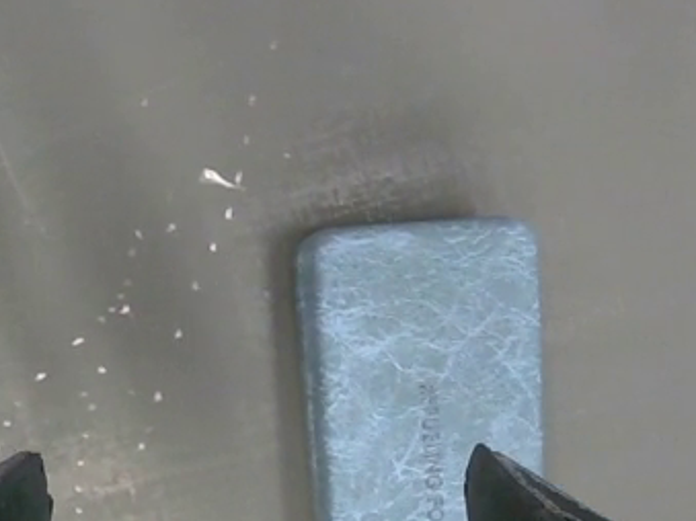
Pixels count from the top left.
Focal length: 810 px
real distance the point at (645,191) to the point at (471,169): 6.2 cm.
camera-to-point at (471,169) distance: 26.9 cm.
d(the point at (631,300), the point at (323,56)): 13.2 cm.
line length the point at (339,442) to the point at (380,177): 8.6 cm.
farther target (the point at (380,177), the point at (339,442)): The point at (380,177).
